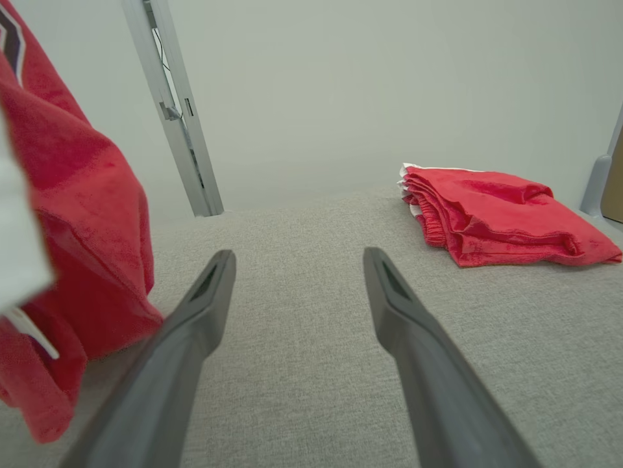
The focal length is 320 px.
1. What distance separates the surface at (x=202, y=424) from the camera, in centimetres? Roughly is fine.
19 cm
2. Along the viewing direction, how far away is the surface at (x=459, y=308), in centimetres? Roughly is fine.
26 cm
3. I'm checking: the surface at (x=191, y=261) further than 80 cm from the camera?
nope
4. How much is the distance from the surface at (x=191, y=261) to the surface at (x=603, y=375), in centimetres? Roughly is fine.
35 cm
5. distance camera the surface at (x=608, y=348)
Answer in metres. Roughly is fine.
0.22 m
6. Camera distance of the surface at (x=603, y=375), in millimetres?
207 mm
